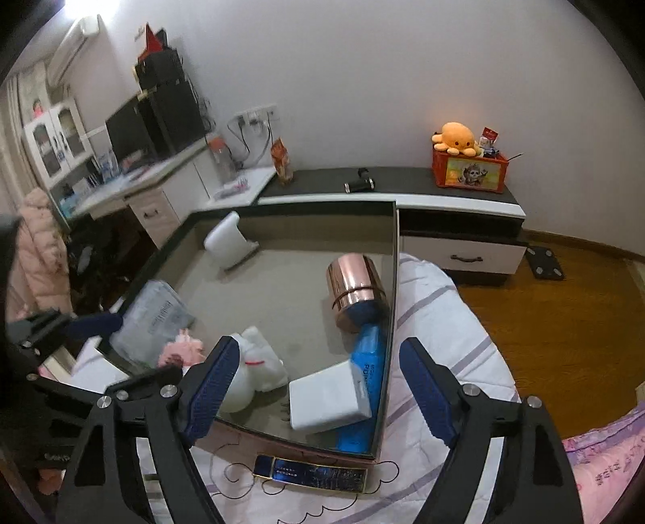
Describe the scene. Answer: A bedroom is seen from above a bed, where a large shallow box holds a white mug, a copper-coloured cup, a blue item, a white block and some other small things. Black gripper arms with blue pads reach in from the bottom of the view. Behind the bed are a low cabinet with an orange plush toy on a red box, a desk with a monitor, and a wooden floor.
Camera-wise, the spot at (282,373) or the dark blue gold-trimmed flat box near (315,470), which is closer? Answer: dark blue gold-trimmed flat box near (315,470)
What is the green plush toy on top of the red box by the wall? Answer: The plush toy on the red box is orange, not green, and it looks like a round octopus.
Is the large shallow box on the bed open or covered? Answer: Open, with no cover on
